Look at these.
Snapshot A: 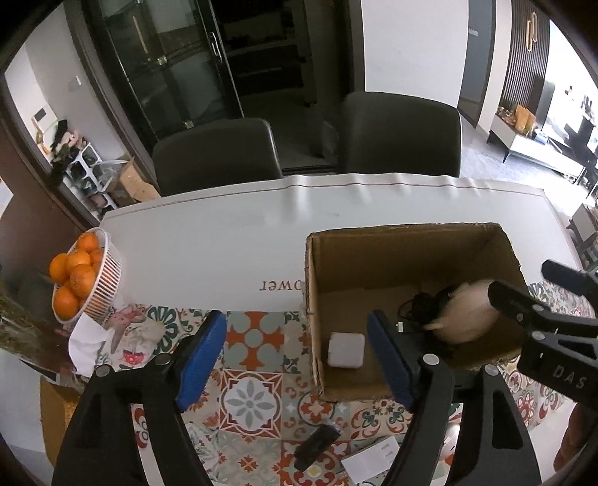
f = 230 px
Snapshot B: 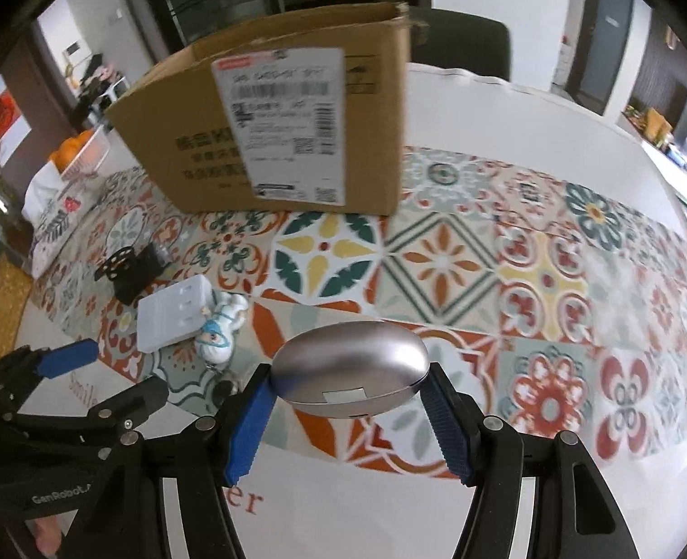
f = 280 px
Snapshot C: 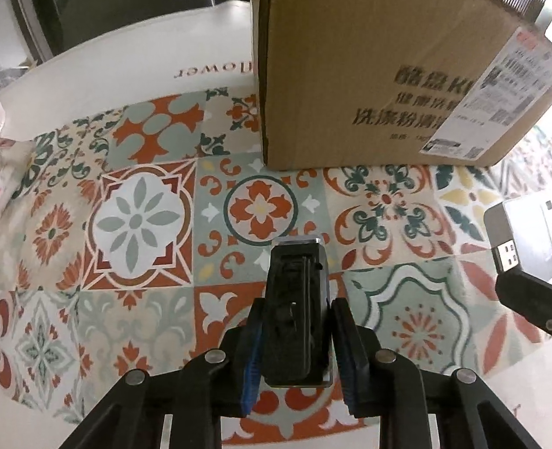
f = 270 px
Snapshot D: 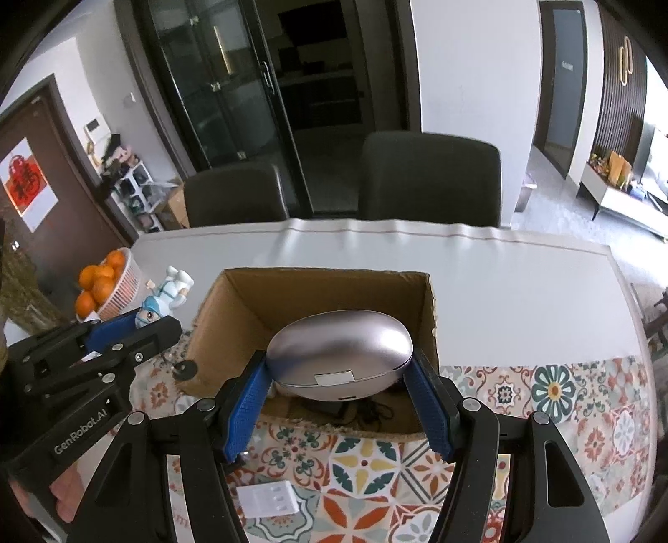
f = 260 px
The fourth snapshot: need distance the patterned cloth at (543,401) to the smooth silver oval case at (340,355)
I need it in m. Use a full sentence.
Measured point to point, the patterned cloth at (543,401) and the smooth silver oval case at (340,355) are 0.36 m apart.
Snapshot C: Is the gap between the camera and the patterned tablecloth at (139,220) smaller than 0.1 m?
nope
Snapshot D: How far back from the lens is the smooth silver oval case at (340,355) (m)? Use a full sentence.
Measured from the camera, the smooth silver oval case at (340,355) is 0.09 m away.
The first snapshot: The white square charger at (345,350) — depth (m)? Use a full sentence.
The depth of the white square charger at (345,350) is 0.26 m.
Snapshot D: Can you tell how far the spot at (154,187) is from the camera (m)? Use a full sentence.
The scene depth at the spot at (154,187) is 1.43 m.
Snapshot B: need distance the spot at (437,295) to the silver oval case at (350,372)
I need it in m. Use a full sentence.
The actual distance between the spot at (437,295) and the silver oval case at (350,372) is close to 0.12 m.
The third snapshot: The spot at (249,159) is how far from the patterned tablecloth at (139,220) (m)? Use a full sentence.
The patterned tablecloth at (139,220) and the spot at (249,159) sit about 0.10 m from each other.
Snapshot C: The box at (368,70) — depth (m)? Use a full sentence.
The picture puts the box at (368,70) at a depth of 0.12 m.
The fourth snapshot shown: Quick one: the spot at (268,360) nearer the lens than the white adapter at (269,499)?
yep
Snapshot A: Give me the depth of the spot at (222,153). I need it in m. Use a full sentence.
The spot at (222,153) lies at roughly 0.51 m from the camera.
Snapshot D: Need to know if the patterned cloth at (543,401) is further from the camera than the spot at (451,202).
nope
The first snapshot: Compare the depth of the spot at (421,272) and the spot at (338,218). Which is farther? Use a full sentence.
Of the spot at (421,272) and the spot at (338,218), the camera is farther from the spot at (338,218).
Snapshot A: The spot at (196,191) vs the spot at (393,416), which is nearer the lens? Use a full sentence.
Measured from the camera, the closer of the spot at (196,191) and the spot at (393,416) is the spot at (393,416).
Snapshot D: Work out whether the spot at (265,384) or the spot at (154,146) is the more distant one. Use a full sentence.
Given the spot at (265,384) and the spot at (154,146), the farther one from the lens is the spot at (154,146).
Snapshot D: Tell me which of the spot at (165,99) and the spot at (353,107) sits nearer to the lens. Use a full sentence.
Of the spot at (165,99) and the spot at (353,107), the shallower in depth is the spot at (165,99).
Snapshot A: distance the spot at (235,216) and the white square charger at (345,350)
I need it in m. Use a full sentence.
A straight line from the spot at (235,216) to the white square charger at (345,350) would be 0.34 m long.
